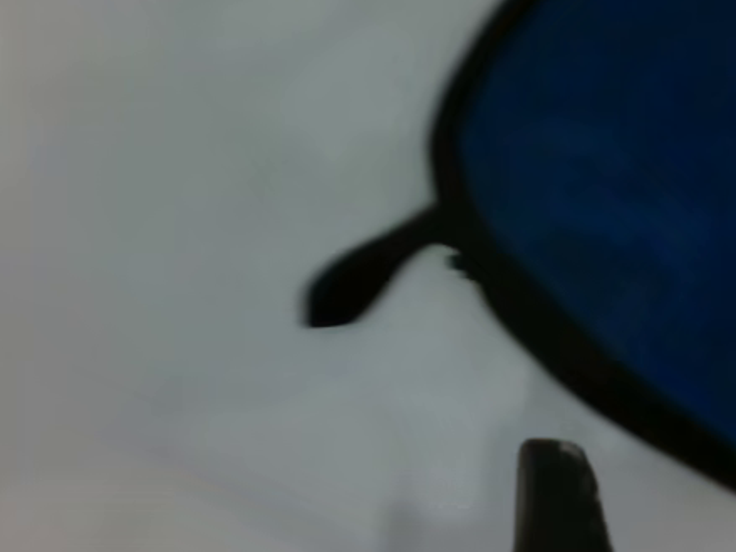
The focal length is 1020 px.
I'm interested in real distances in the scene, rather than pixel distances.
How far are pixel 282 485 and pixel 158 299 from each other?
0.056 m

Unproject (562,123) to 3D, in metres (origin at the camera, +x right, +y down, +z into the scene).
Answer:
(0.047, -0.037, 0.245)

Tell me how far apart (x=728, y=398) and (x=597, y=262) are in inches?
1.70

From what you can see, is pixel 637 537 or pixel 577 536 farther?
pixel 637 537

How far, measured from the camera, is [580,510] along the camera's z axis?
10.6cm

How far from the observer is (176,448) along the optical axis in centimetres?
25.6

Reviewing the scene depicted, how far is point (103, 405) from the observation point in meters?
0.258

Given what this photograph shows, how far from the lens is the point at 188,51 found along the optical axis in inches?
10.36

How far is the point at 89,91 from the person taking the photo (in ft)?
0.868

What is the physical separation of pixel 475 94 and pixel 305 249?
0.057 m

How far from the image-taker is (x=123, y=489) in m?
0.256

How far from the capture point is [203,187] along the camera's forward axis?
260 millimetres

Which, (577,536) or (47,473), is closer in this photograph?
(577,536)

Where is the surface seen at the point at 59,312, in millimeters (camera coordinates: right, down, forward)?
(-78, 9, 261)

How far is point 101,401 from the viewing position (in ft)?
0.847

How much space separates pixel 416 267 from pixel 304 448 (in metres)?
0.052

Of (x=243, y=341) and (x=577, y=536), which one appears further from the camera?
(x=243, y=341)

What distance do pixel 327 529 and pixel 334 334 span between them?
0.047m

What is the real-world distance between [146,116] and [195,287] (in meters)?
0.046

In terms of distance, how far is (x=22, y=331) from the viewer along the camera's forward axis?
261 mm

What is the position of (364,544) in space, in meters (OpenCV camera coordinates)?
(-0.001, 0.065, 0.250)
